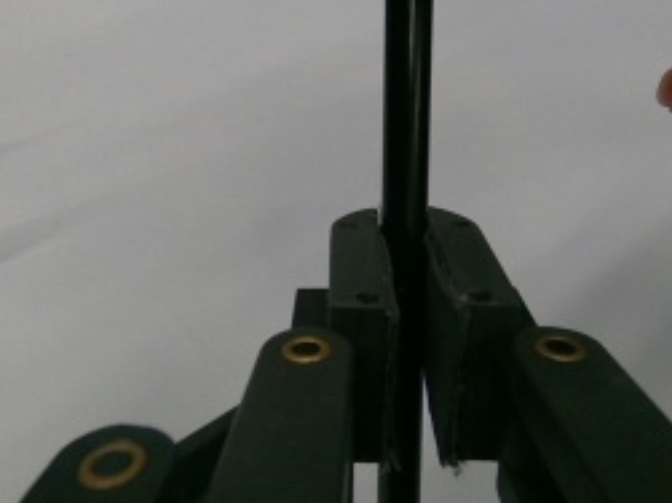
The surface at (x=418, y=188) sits 8.1 centimetres from the camera.
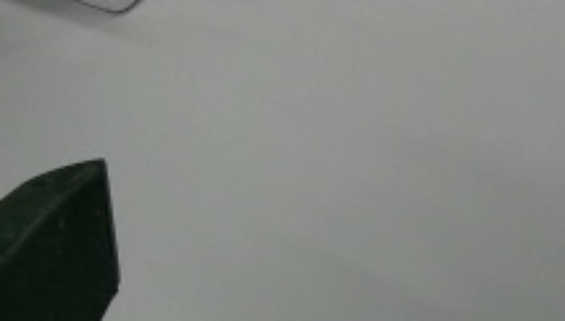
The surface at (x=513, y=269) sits 20.0 centimetres from the camera.
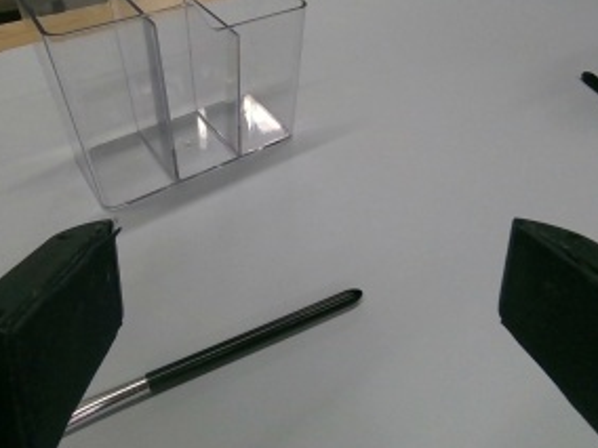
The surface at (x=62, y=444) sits 16.4 centimetres from the camera.
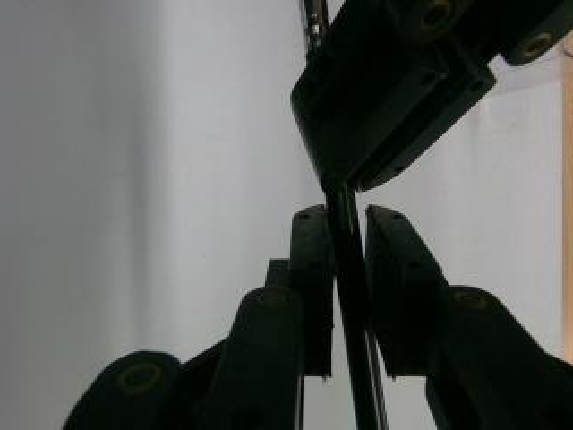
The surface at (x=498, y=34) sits 7.0 centimetres from the camera.
